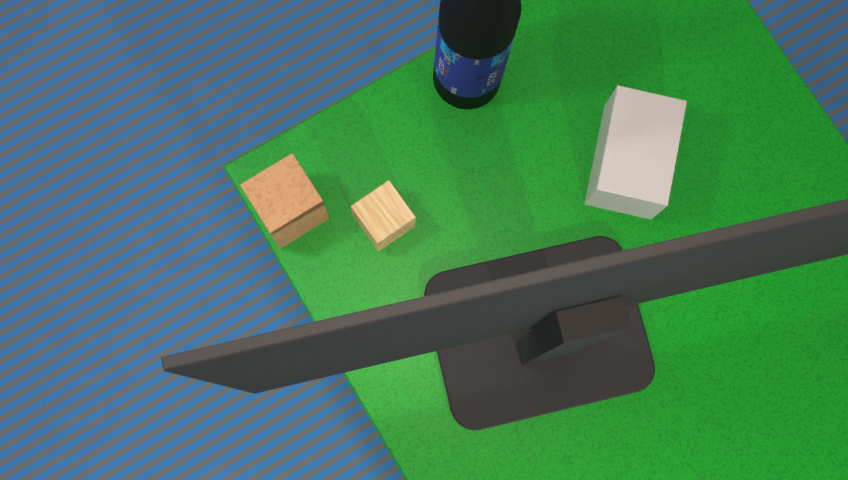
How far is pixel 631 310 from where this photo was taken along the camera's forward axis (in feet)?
3.418

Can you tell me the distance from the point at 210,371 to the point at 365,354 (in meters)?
0.172

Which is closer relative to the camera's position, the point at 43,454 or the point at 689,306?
the point at 689,306

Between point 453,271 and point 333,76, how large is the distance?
785 millimetres

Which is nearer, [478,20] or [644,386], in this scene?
[478,20]

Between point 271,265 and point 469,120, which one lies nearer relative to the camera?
point 469,120

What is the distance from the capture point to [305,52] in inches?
68.59

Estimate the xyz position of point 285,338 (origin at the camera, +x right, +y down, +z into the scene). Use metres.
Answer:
(-0.078, 0.055, 0.552)

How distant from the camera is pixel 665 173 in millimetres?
1009

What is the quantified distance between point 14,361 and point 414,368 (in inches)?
35.24

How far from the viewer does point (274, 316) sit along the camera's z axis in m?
1.652

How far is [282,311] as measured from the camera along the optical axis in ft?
5.427

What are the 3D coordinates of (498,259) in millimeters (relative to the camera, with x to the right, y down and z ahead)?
(79, 21, 1049)

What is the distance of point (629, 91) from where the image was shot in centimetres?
102.5

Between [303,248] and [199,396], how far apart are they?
66.6 cm

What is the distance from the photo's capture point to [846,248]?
85.4 centimetres

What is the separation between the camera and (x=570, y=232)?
106.6 centimetres
